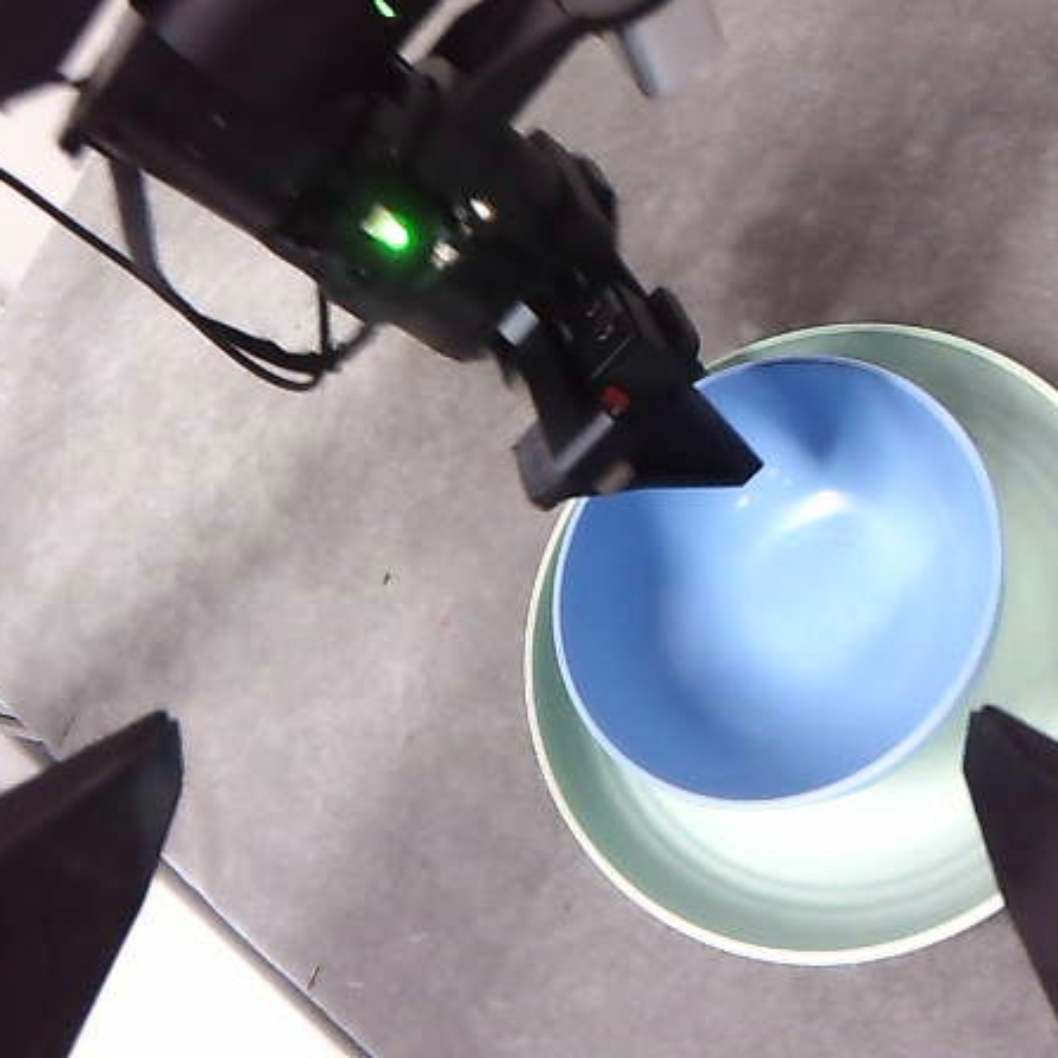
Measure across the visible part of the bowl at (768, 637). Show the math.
Real size ~ 13.3 cm
Edges: (618, 756), (954, 420)
Size in the image = sqrt((954 - 618)**2 + (756 - 420)**2) = 475 px
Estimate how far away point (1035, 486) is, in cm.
33.0
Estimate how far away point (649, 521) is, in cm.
36.0
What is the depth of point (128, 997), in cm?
44.8
